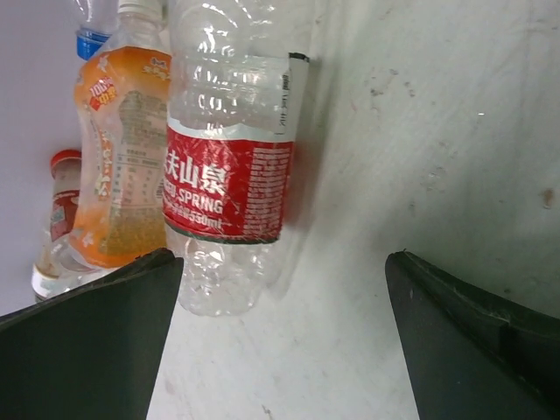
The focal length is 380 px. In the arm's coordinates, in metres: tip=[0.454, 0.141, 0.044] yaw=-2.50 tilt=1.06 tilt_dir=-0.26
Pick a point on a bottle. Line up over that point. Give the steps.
Bottle: pixel (238, 38)
Spot straight below the gripper: (343, 243)
Error right in the picture ≈ -0.026 m
Error up in the picture ≈ 0.088 m
Picture right, in the arm's axes = (cos(yaw), sin(yaw)) = (cos(-2.50), sin(-2.50)) = (-0.801, -0.598)
Picture up, in the arm's axes = (-sin(yaw), cos(yaw)) = (0.598, -0.801)
Move = error right × picture right + error up × picture up = -0.026 × (-0.801, -0.598) + 0.088 × (0.598, -0.801) = (0.073, -0.055) m
Target = tip + move = (0.454, 0.141) + (0.073, -0.055) = (0.527, 0.086) m
Distance to move = √(0.073² + (-0.055)²) = 0.091 m
Lined up before moving (within 0.02 m)? 0.091 ≥ 0.02, so no
